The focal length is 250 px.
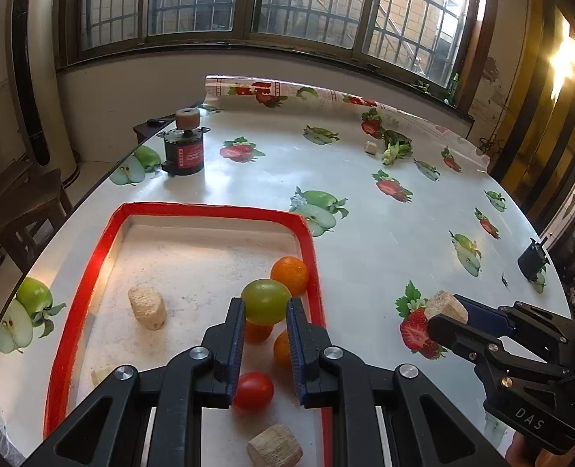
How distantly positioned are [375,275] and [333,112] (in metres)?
0.449

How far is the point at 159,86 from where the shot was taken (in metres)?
1.154

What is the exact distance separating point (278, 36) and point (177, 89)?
655 millimetres

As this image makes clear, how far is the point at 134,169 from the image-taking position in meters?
0.298

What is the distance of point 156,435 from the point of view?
39 mm

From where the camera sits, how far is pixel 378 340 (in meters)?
0.211

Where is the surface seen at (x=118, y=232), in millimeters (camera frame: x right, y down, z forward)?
(-178, -2, 221)

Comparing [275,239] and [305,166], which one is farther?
[305,166]

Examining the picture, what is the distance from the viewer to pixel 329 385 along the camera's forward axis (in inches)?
2.73

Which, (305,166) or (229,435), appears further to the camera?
(305,166)

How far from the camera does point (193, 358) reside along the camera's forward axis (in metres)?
0.073

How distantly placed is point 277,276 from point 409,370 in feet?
0.504

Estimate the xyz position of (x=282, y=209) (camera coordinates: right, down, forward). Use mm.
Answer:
(-7, -30, 313)

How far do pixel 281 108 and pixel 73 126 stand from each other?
184.5cm

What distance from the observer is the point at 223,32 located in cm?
102.7

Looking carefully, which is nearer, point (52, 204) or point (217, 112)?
point (217, 112)

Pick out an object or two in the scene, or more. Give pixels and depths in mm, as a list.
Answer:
- green tomato [266, 307]: 123 mm
- orange [289, 274]: 210 mm
- table [237, 177]: 344 mm
- red-rimmed tray [212, 210]: 250 mm

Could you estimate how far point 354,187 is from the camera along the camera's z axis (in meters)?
0.379
